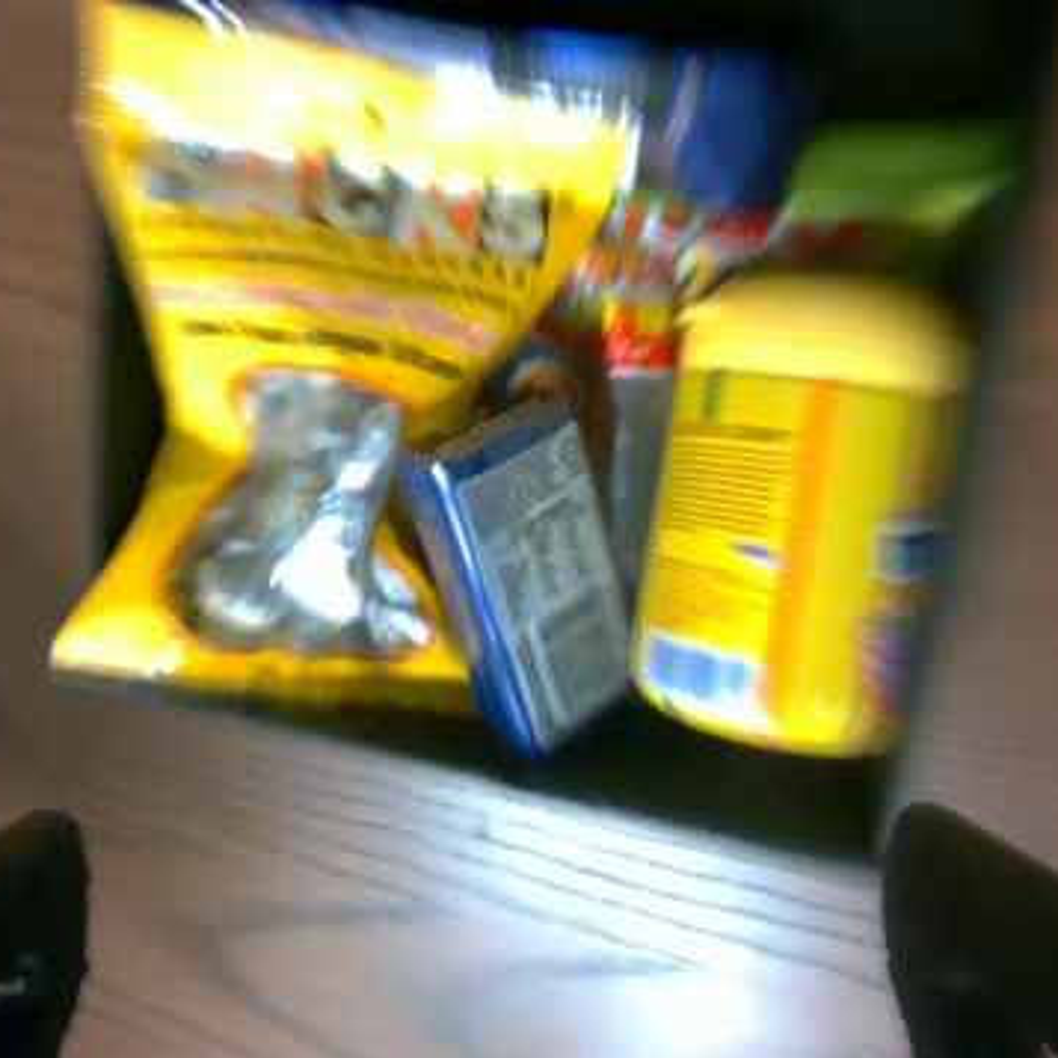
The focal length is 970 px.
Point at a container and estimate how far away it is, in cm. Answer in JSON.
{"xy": [822, 357], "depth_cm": 18.0}
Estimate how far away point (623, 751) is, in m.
0.22
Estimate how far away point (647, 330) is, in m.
0.21
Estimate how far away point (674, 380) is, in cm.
20.9
